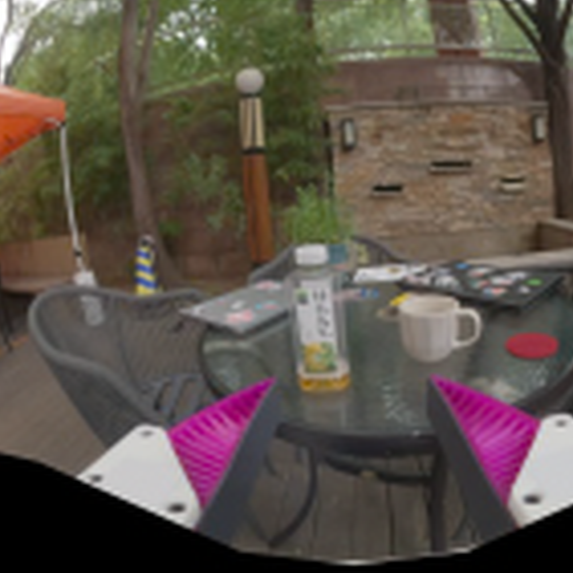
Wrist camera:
Operator: I want to know how far the point at 274,83 is from the white mug located at 436,323. Measure in cm. Return JSON.
Robot: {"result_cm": 300}
Operator: Find the desk and give the pixel. Return JSON.
Robot: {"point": [408, 392]}
Operator: Estimate the distance from the camera to the point at 416,111. Measure in cm. Return JSON.
Robot: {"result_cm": 315}
